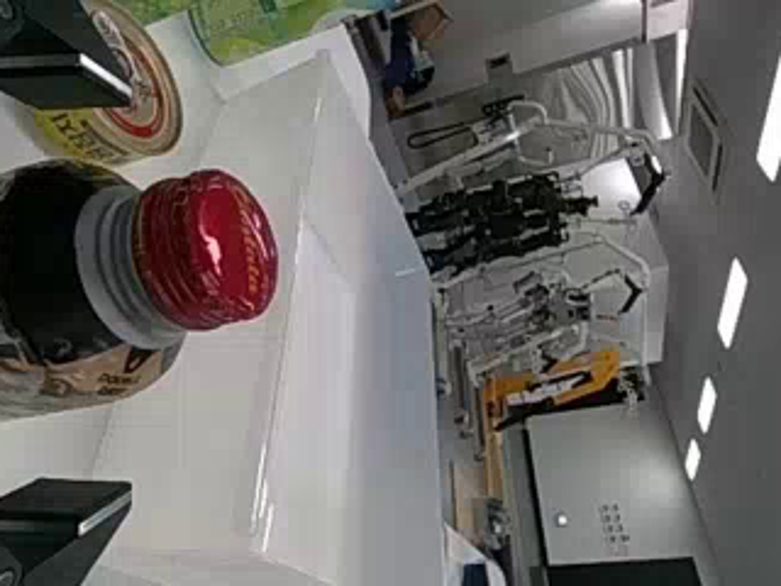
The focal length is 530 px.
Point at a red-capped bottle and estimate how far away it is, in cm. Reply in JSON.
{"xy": [93, 267], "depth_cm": 11.1}
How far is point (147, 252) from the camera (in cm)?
11.1
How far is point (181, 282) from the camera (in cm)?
11.0
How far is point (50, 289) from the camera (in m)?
0.111
